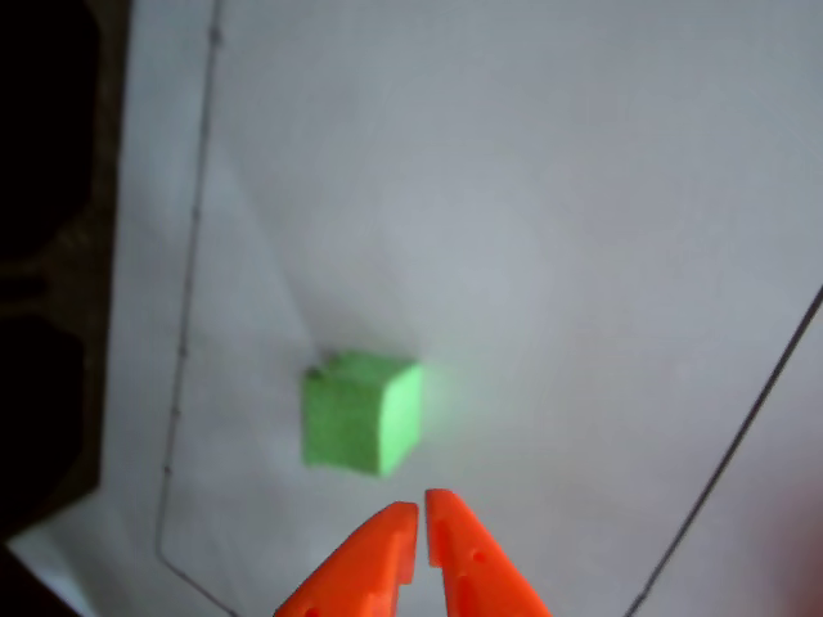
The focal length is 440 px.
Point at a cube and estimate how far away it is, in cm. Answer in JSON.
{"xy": [360, 414], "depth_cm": 15.0}
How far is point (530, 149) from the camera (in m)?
0.147
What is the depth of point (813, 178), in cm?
11.5
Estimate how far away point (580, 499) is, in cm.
16.7
